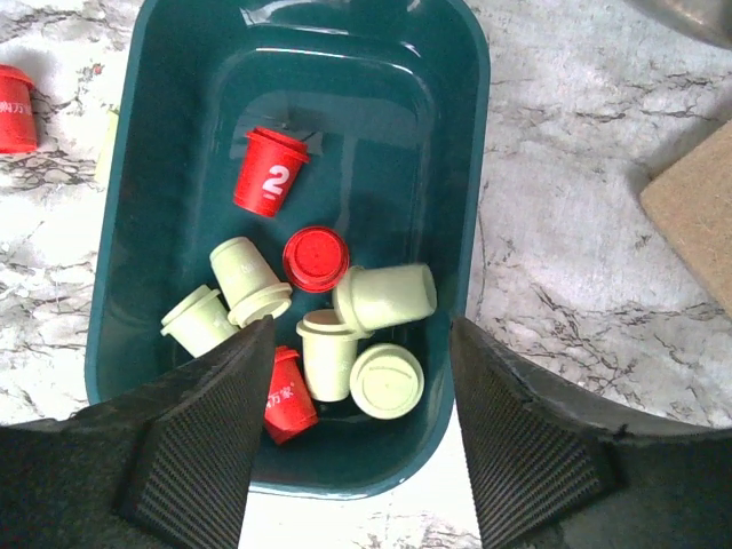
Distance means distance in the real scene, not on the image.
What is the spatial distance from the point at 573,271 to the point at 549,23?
6.03 inches

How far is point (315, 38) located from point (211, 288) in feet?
0.511

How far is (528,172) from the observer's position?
0.270 meters

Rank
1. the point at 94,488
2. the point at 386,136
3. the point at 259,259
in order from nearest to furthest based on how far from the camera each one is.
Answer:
the point at 94,488, the point at 259,259, the point at 386,136

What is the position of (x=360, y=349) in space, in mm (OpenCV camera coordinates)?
(-4, 41, 255)

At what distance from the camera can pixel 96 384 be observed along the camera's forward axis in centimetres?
19.6

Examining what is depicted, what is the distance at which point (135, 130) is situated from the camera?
0.205 meters

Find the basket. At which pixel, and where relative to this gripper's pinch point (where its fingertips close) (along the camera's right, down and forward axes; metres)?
(378,93), offset (0.011, -0.127, 0.116)

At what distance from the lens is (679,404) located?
26.7cm

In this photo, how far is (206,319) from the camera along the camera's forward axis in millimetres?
233

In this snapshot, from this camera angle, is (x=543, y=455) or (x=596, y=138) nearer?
(x=543, y=455)

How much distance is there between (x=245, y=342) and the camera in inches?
4.66

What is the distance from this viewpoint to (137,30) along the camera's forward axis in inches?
7.96

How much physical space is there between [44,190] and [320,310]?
0.182 meters

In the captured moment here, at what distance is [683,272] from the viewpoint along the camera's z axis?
0.885ft

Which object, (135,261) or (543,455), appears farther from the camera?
(135,261)

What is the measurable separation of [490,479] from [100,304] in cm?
17.9

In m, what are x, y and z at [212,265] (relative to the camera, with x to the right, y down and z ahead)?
(-0.084, -0.006, 0.242)
